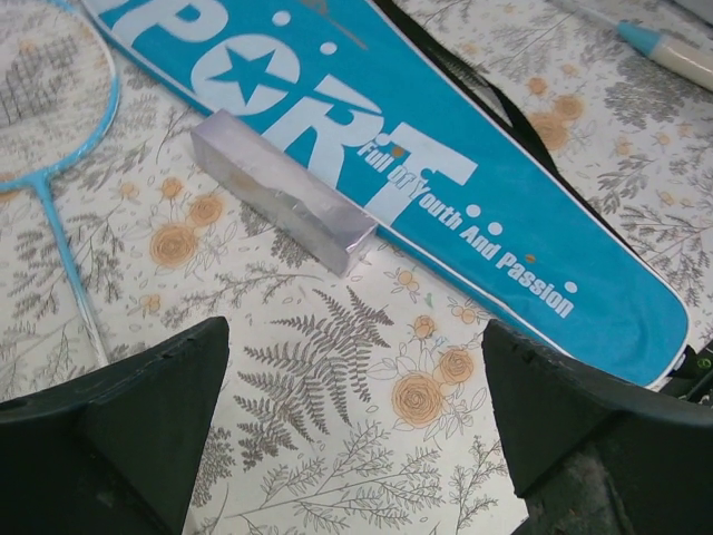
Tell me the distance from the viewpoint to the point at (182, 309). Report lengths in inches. 13.7
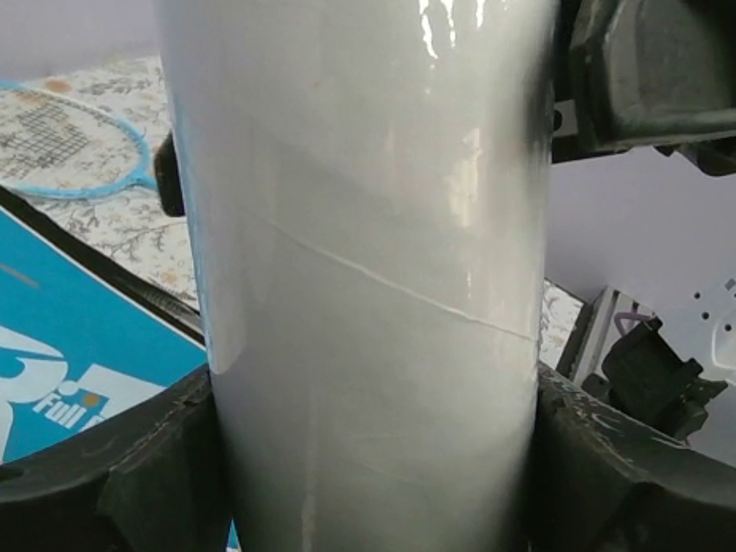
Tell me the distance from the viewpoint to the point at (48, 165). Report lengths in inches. 25.4
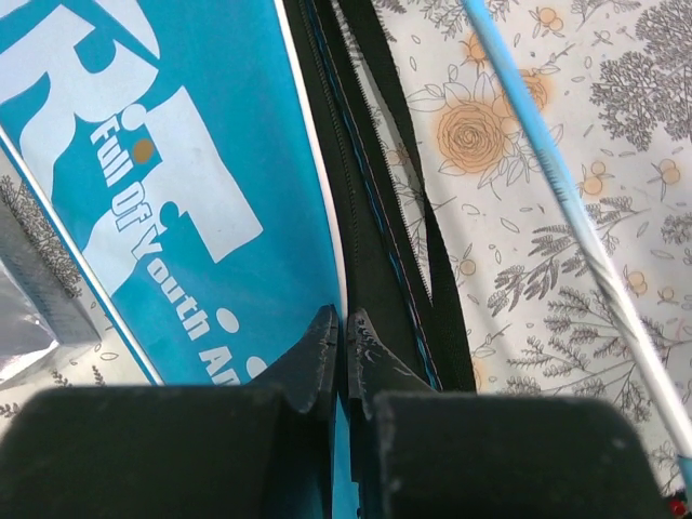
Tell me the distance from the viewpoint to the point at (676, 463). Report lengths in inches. 9.4
